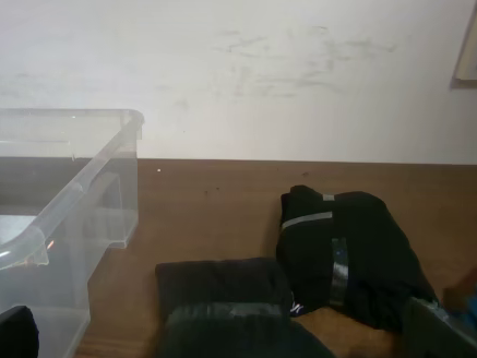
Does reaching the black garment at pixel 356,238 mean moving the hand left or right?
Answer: Right.
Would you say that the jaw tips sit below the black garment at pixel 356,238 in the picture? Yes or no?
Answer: Yes.
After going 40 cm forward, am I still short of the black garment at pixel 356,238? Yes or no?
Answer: No.
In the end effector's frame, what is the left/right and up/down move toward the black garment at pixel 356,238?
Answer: Right: 14.0 cm, down: 10.2 cm.
